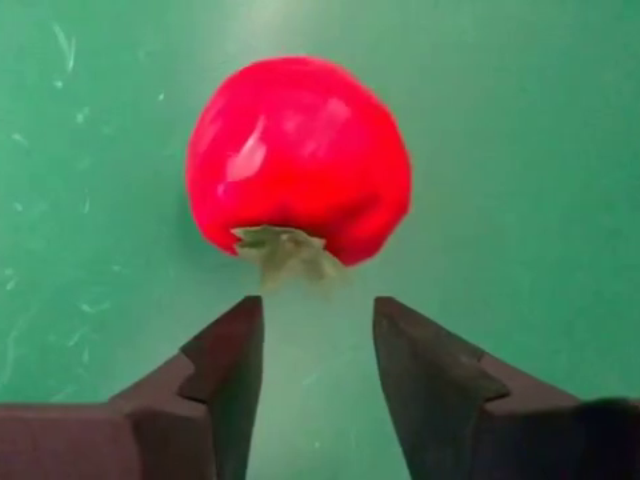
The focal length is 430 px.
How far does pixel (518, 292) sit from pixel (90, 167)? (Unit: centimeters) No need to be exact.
20
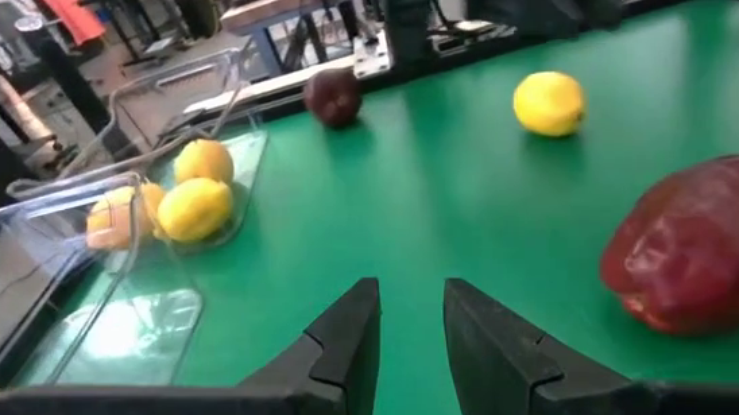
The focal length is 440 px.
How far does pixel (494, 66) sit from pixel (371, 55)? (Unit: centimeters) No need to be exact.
18
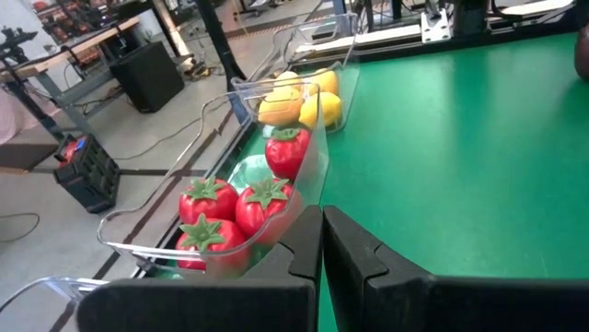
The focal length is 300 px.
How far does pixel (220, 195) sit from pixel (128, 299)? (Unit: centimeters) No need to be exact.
30
